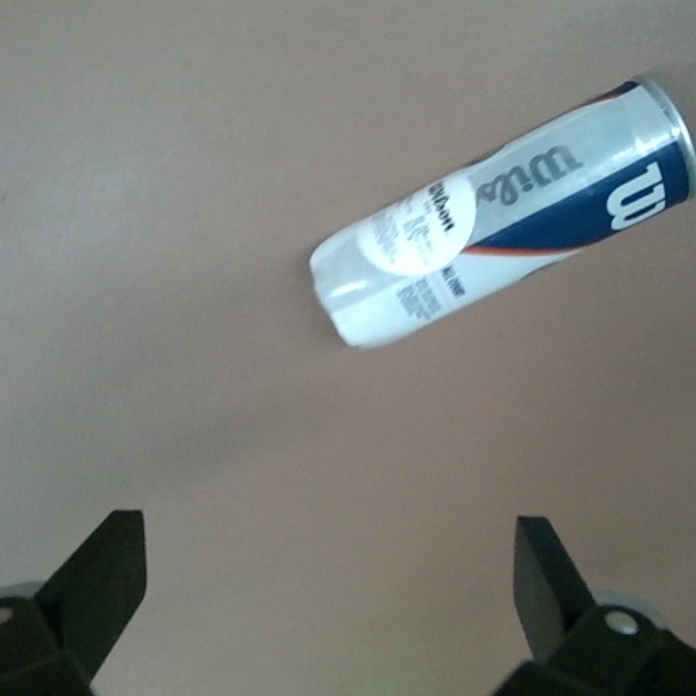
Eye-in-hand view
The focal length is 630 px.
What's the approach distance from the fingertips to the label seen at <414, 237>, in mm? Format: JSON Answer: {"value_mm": 187}
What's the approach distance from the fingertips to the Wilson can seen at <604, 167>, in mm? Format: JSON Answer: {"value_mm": 167}
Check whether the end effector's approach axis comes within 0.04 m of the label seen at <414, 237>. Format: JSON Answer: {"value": false}
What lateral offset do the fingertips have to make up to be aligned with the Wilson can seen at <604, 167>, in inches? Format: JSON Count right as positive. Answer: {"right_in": 5.1}
